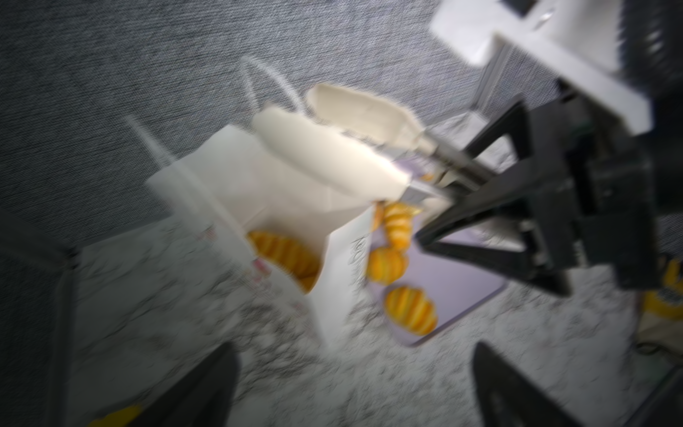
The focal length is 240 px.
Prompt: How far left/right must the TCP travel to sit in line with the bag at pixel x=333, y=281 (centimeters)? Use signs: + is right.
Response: -1.7

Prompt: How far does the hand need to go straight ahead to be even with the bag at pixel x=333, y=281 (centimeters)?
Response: 14.6

